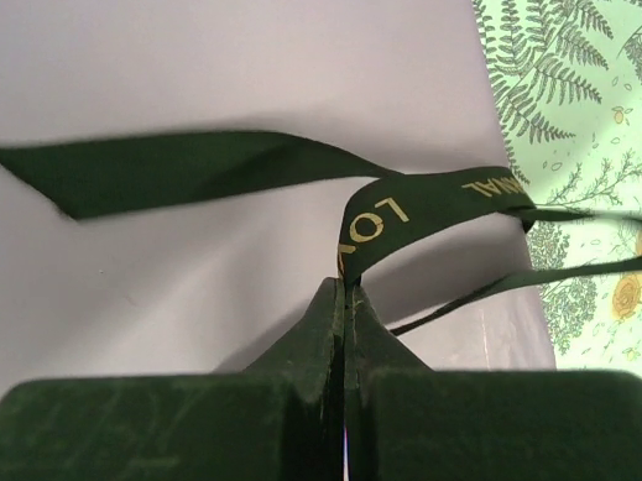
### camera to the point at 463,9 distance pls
7.9 inches

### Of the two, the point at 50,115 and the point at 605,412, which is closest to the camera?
the point at 605,412

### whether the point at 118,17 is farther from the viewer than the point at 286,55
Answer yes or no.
no

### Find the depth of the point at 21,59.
5.1 inches

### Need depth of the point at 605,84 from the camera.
10.8 inches

